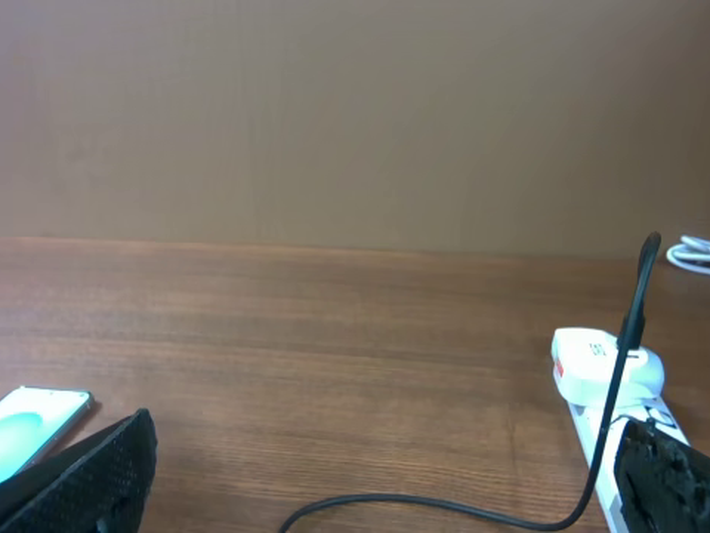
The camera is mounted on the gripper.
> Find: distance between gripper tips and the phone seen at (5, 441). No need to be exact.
357 millimeters
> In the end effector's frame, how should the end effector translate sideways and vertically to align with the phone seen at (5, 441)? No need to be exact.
left: 262 millimeters, then down: 173 millimeters
